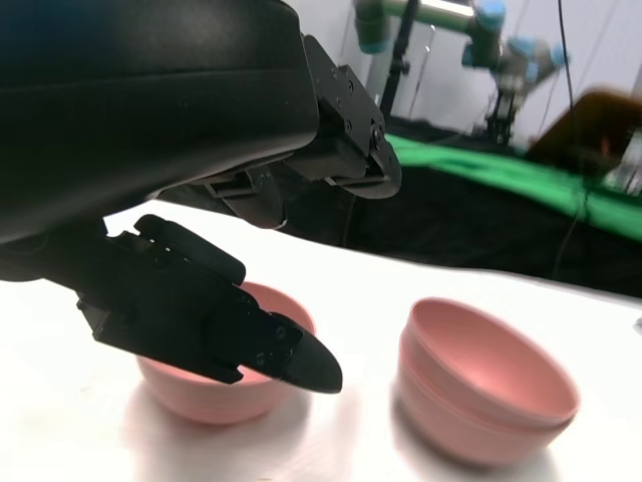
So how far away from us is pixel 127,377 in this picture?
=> 27.8 cm
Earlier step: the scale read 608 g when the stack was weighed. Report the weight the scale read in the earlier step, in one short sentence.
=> The scale read 608 g.
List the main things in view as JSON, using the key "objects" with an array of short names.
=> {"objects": ["black gripper", "pink bowls", "white table", "green strip", "robot arm in the background"]}
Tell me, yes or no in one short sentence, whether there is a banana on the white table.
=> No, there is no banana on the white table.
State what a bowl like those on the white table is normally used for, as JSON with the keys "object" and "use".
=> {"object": "bowl", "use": "holding food or liquids"}
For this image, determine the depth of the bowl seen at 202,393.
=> 22.2 cm
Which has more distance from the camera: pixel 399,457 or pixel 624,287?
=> Pixel 624,287
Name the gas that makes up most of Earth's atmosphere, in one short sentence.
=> Nitrogen makes up most of Earth's atmosphere.
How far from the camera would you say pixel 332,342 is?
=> 36.8 cm
